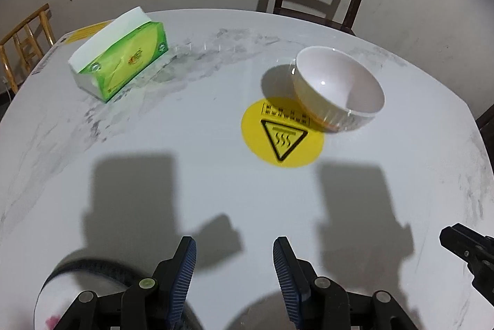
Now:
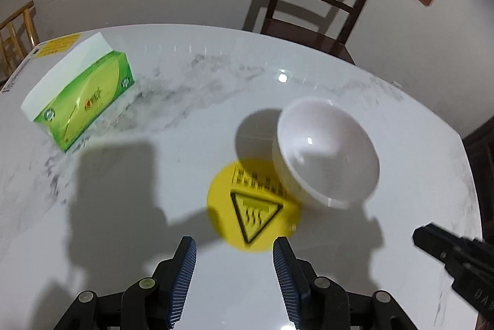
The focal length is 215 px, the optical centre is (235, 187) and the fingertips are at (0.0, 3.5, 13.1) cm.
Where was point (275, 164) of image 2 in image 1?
[300, 93]
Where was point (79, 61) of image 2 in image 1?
[122, 28]
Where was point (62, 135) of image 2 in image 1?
[107, 83]
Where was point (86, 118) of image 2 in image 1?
[128, 73]
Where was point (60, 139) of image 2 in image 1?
[104, 88]
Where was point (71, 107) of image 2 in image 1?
[116, 61]
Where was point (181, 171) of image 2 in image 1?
[217, 107]
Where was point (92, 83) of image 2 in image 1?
[135, 44]
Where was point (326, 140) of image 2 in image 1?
[338, 84]
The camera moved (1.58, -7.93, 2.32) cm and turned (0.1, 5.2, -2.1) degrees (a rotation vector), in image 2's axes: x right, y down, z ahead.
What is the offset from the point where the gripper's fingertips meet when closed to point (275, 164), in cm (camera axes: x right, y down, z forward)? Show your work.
Same point in image 1: (300, 93)
Lens distortion: too large to triangulate
Depth ≈ 18.8 cm
Right of the camera = (x - centre x) × depth / focal length = (275 - 235) × 18.8 / 215 = 3.5 cm
Down from the camera = (y - centre y) × depth / focal length = (164 - 187) × 18.8 / 215 = -2.0 cm
From the fingertips = (right, down, depth) - fingertips = (3.5, -2.0, 18.8) - (0.0, 3.5, 13.1) = (3.5, -5.5, 5.7) cm
Between the fingers? no
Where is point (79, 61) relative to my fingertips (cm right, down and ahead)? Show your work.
Same point in image 1: (122, 28)
Lens distortion: too large to triangulate
Depth ≈ 16.4 cm
Right of the camera ≈ -17.7 cm
Down from the camera ≈ -14.3 cm
From the fingertips = (right, down, depth) - fingertips = (-17.7, -14.3, 16.4) - (0.0, 3.5, 13.1) = (-17.7, -17.8, 3.3) cm
Between the fingers? no
